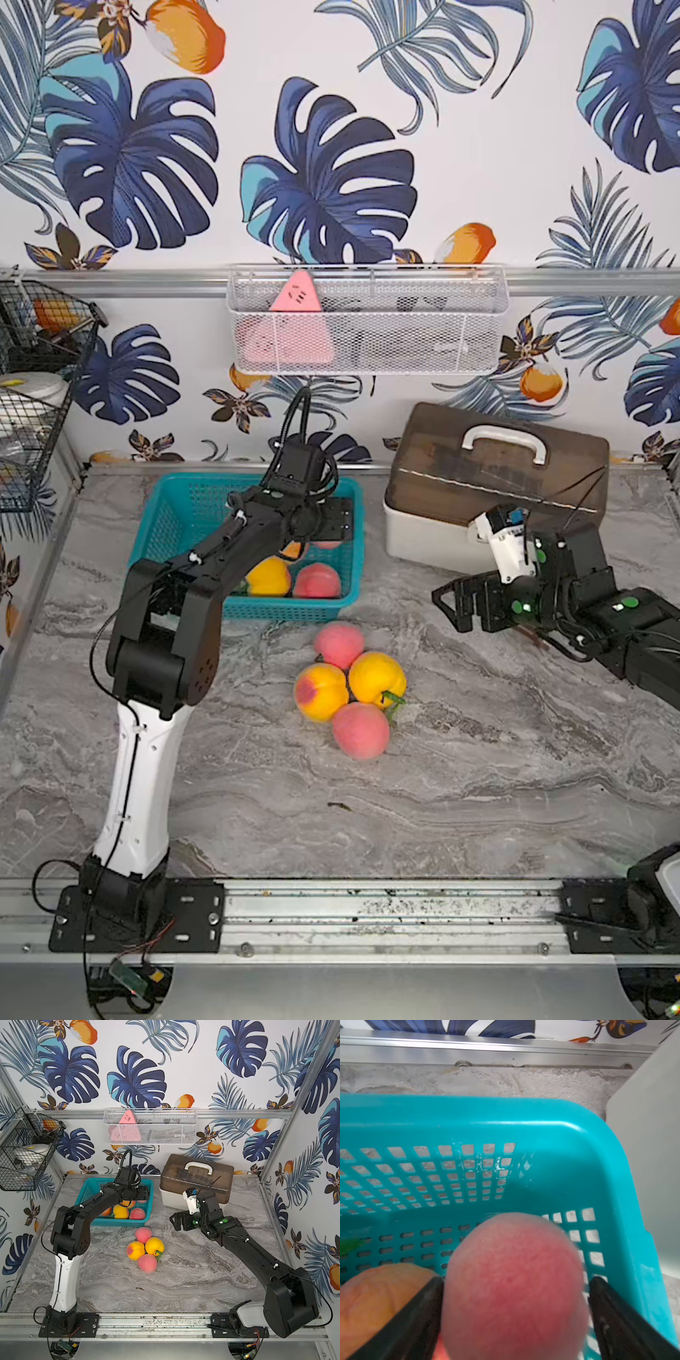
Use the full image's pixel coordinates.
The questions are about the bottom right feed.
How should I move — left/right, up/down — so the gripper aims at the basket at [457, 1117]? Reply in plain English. Needs 1.0 in to the left and 2.9 in up to point at the basket at [457, 1117].
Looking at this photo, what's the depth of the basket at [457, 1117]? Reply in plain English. I'd say 3.1 in.
